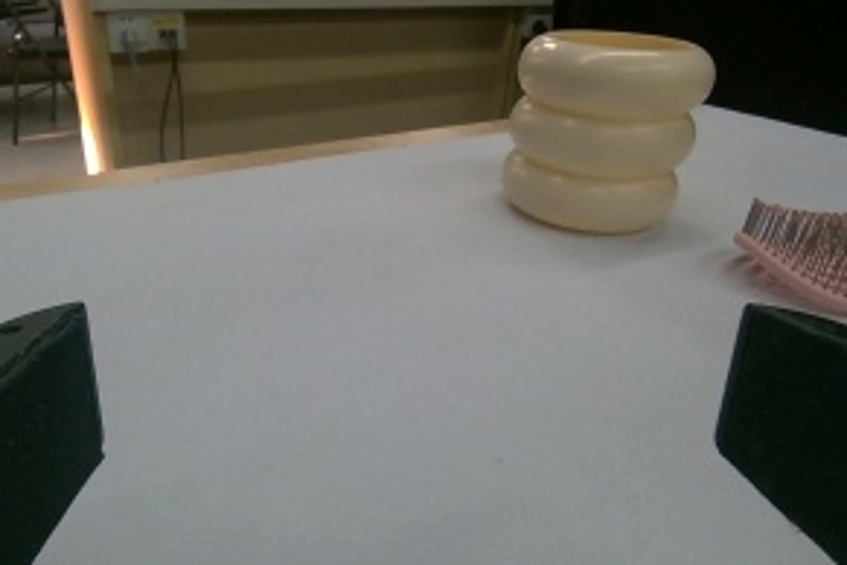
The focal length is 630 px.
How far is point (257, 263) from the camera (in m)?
0.32
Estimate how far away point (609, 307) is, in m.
0.29
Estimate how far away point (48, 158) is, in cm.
271.4
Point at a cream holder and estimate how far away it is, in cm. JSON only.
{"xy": [603, 129], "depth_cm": 33.2}
